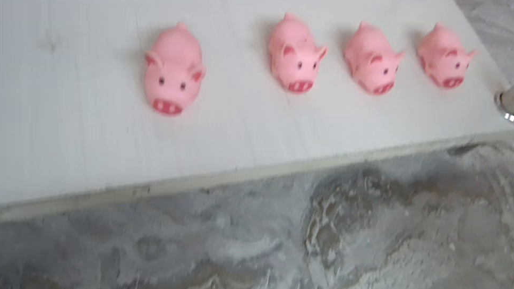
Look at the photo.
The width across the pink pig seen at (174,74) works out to 3.0 cm.
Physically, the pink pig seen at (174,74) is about 4.6 cm in length.
